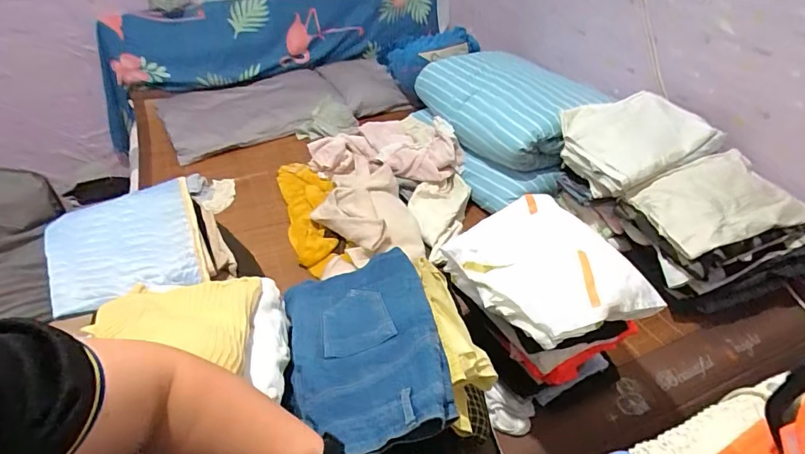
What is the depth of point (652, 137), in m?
1.093
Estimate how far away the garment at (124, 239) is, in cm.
81.9
